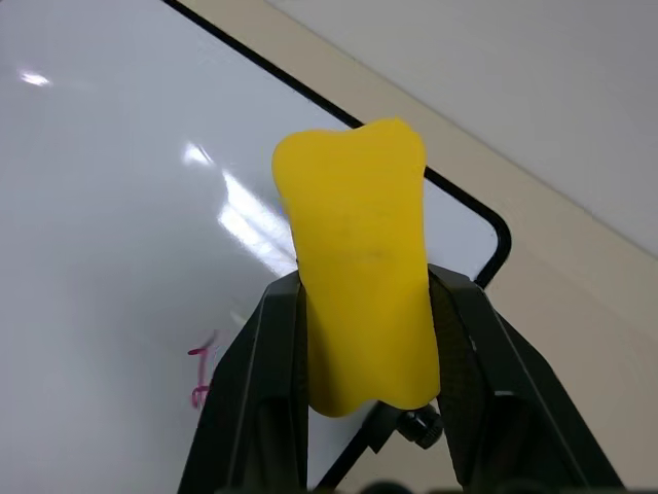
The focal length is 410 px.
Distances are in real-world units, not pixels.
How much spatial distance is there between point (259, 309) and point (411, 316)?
3.3 centimetres

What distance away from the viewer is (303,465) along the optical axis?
7.1cm

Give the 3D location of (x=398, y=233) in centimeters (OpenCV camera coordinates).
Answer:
(1.7, -0.3, 9.1)

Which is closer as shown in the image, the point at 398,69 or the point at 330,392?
the point at 330,392

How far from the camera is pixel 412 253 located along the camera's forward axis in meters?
0.091

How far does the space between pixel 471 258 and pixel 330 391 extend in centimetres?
9.1

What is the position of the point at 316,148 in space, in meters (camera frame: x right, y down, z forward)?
(-0.002, -0.024, 0.098)

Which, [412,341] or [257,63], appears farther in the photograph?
[257,63]

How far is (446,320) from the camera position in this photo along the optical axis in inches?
3.16

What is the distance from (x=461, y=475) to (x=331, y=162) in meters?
0.070

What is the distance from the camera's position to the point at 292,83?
7.16 inches

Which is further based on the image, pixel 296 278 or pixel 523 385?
pixel 296 278

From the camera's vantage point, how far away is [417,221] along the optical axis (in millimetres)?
93

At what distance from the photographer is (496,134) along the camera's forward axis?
8.48 inches

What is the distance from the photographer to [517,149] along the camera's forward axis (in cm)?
21.2

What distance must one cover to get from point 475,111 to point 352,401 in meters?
0.188

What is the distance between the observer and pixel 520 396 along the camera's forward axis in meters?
0.062

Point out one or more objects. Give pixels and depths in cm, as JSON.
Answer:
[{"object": "eraser", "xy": [354, 257], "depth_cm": 9.0}]
